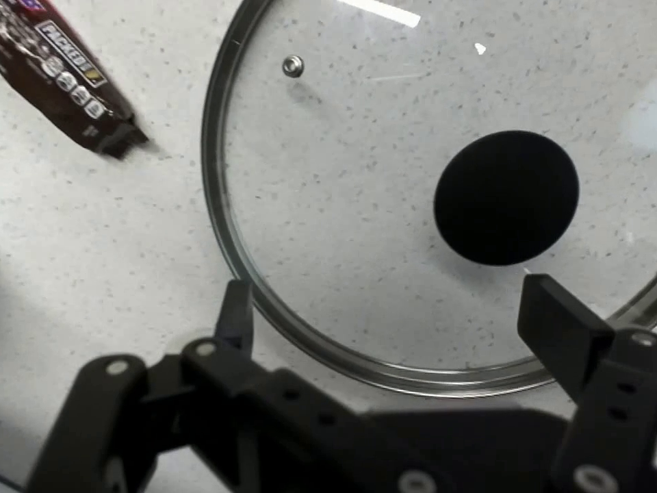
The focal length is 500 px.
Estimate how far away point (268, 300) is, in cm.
29.7
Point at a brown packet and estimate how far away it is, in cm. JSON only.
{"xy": [55, 82], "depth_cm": 23.6}
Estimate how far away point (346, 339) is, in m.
0.309
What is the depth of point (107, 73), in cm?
26.1
